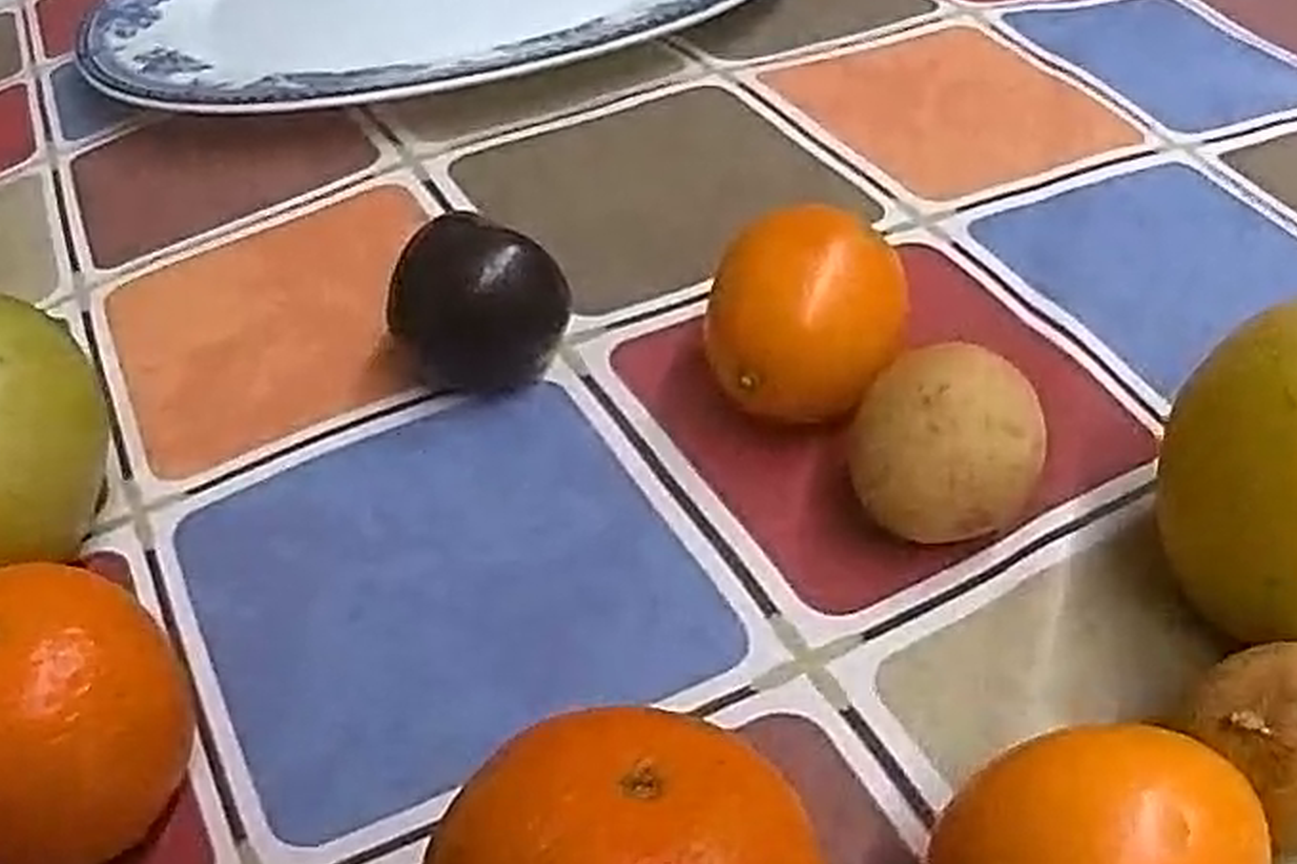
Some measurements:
Edge to edge, how wide is the small dark plum at (479, 302)? Reply in plain English. Around 2.9 centimeters across.
